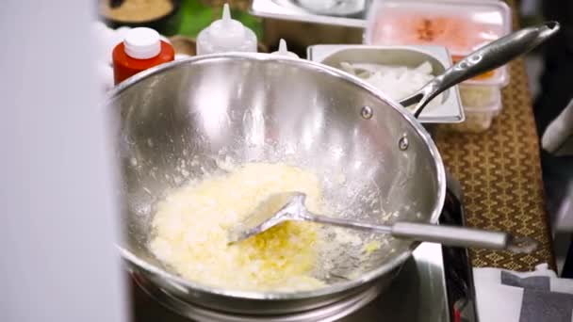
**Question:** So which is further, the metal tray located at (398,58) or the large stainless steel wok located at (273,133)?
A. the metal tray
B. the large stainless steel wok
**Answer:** A.

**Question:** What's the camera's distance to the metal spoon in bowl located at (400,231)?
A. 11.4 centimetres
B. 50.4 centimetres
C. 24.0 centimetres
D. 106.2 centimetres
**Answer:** D.

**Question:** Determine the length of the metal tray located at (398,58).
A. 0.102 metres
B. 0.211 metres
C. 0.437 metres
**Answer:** B.

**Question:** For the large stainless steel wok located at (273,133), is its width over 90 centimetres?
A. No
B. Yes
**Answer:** A.

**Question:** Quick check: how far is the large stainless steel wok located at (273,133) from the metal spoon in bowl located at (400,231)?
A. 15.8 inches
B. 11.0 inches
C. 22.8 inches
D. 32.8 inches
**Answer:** B.

